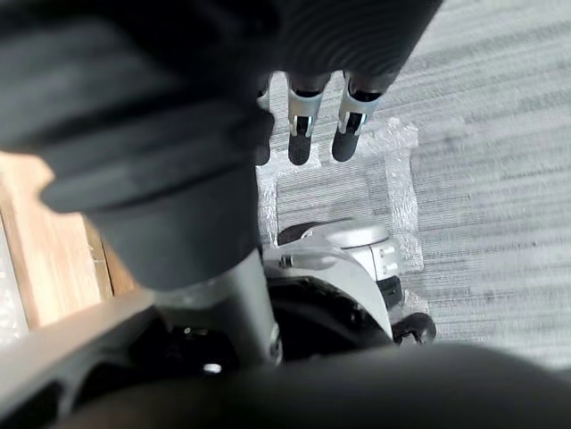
3D distance between the surface at (464, 310) and the surface at (161, 304): 0.660 m
Distance (the surface at (51, 63), the surface at (454, 114)): 0.671 m
depth to the surface at (454, 114): 0.547 m
estimated depth of the surface at (464, 310): 0.556 m
depth at the surface at (366, 208): 0.584 m
the surface at (161, 304) camera depth: 0.067 m
camera-to-surface at (165, 180) distance: 0.052 m
